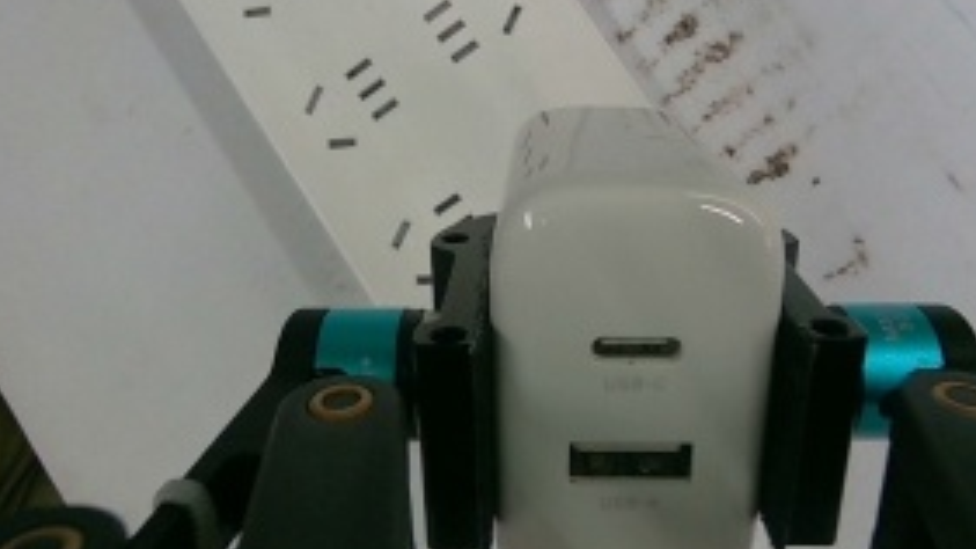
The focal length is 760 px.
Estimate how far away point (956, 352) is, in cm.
8.4
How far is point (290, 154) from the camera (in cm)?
19.6
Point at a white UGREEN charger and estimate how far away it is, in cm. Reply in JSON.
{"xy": [637, 241], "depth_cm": 7.9}
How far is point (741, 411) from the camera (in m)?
0.084
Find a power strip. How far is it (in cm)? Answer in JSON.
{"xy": [383, 5], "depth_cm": 19.2}
